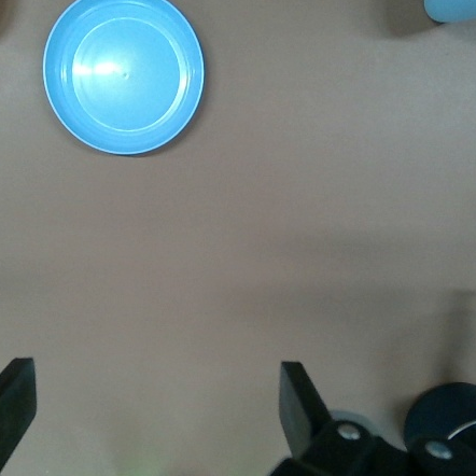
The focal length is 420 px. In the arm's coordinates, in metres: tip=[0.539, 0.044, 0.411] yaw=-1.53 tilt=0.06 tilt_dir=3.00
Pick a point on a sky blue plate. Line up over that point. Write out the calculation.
Sky blue plate: pixel (124, 69)
Where the gripper would land: (181, 210)
Gap right in the picture: about -0.070 m
Gap up in the picture: about 0.184 m
Picture right, in the arm's axes = (cos(yaw), sin(yaw)) = (cos(-1.53), sin(-1.53)) = (0.041, -0.999)
Picture up, in the arm's axes = (-sin(yaw), cos(yaw)) = (0.999, 0.041)
Move = gap right * picture right + gap up * picture up = -0.070 * (0.041, -0.999) + 0.184 * (0.999, 0.041) = (0.181, 0.077) m
Goal = tip + move = (0.539, 0.044) + (0.181, 0.077) = (0.720, 0.121) m
Length of the move = sqrt(0.181^2 + 0.077^2) = 0.197 m
Lined up already (within 0.02 m)? 0.197 >= 0.02, so no
